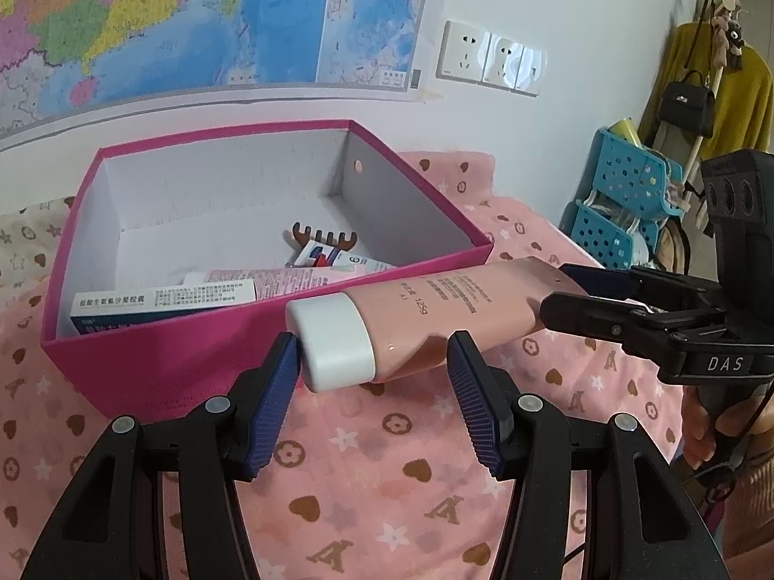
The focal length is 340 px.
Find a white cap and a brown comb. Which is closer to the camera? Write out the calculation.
White cap: at (329, 325), depth: about 11.6 cm
Brown comb: at (341, 243), depth: about 34.4 cm
Compare the depths: 11.6 < 34.4
Closer: white cap
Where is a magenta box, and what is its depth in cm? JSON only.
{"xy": [163, 208], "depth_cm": 32.8}
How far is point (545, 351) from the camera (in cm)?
29.2
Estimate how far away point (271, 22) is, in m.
0.29
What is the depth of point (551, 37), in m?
0.47
